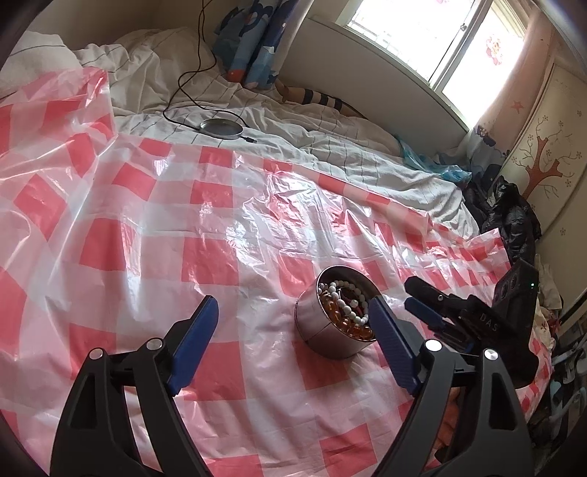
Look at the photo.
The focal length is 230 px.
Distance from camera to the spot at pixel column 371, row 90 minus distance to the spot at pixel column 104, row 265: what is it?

~0.687 m.

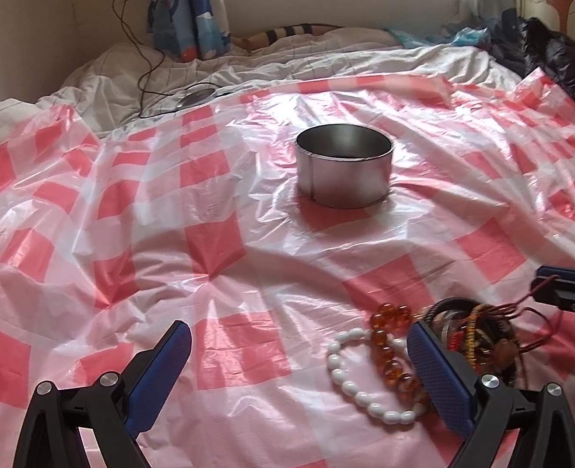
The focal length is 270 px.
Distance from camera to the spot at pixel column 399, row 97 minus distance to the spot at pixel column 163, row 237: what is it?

~0.208 m.

